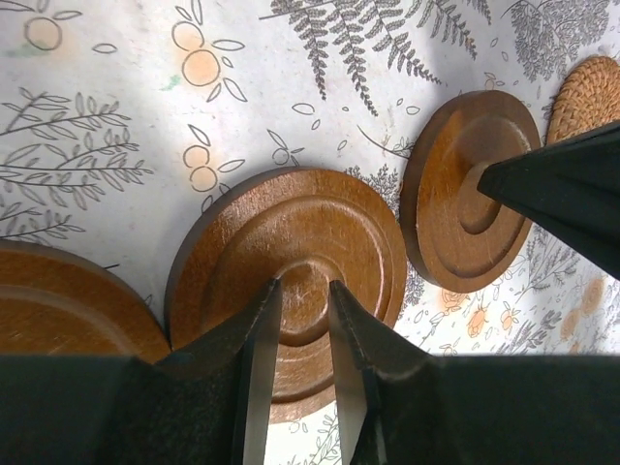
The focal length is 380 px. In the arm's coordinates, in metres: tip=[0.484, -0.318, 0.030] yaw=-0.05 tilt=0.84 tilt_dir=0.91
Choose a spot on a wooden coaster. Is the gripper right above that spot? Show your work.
Wooden coaster: at (463, 237)
Spot straight below the gripper: (293, 280)
Error right in the picture ≈ 0.104 m
Error up in the picture ≈ 0.006 m
Picture right, in the arm's axes = (cos(yaw), sin(yaw)) = (cos(-0.05), sin(-0.05)) = (0.999, -0.050)
Picture up, in the arm's axes = (-sin(yaw), cos(yaw)) = (0.050, 0.999)
Move = error right · picture right + error up · picture up = 0.104 · (0.999, -0.050) + 0.006 · (0.050, 0.999) = (0.104, 0.001) m
New position = tip + move = (0.484, -0.318) + (0.104, 0.001) = (0.588, -0.317) m
Length of the move = √(0.104² + 0.001²) = 0.104 m
Lined up (within 0.02 m)? 0.104 ≥ 0.02, so no
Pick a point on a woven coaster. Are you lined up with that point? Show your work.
Woven coaster: at (586, 104)
Spot straight below the gripper: (293, 280)
Error right in the picture ≈ 0.223 m
Error up in the picture ≈ 0.084 m
Picture right, in the arm's axes = (cos(yaw), sin(yaw)) = (cos(-0.05), sin(-0.05)) = (0.999, -0.050)
Picture up, in the arm's axes = (-sin(yaw), cos(yaw)) = (0.050, 0.999)
Move = error right · picture right + error up · picture up = 0.223 · (0.999, -0.050) + 0.084 · (0.050, 0.999) = (0.227, 0.073) m
New position = tip + move = (0.484, -0.318) + (0.227, 0.073) = (0.711, -0.245) m
Length of the move = √(0.227² + 0.073²) = 0.238 m
Lined up (within 0.02 m)? 0.238 ≥ 0.02, so no
